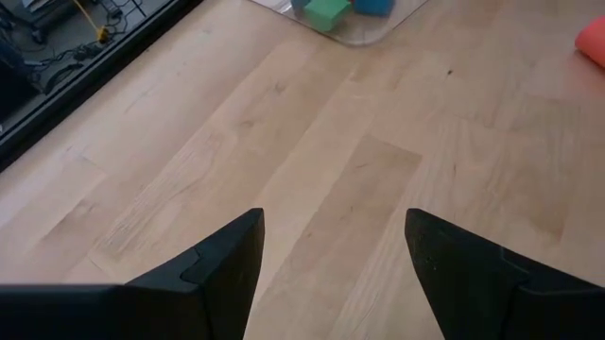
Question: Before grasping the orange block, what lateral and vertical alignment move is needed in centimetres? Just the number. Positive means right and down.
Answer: 21.0, -7.4

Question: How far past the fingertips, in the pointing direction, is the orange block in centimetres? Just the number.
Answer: 16.1

